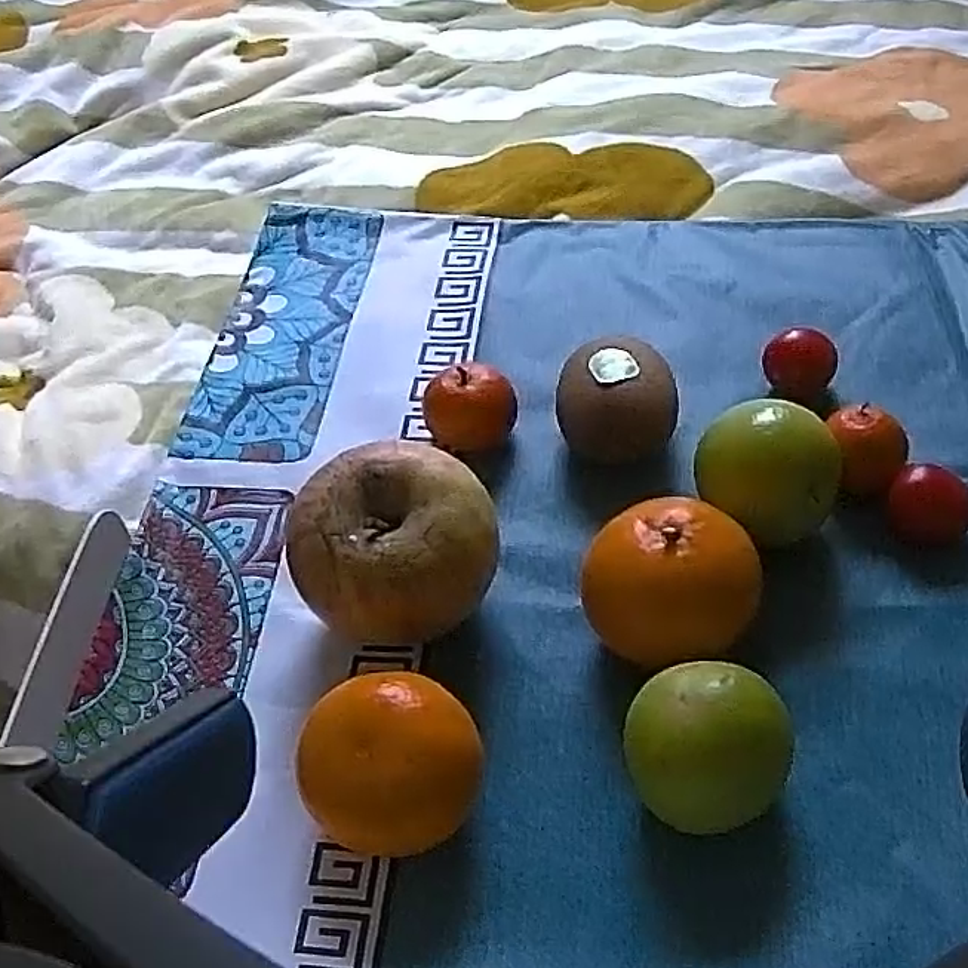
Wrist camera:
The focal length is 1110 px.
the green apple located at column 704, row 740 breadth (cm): 5.2
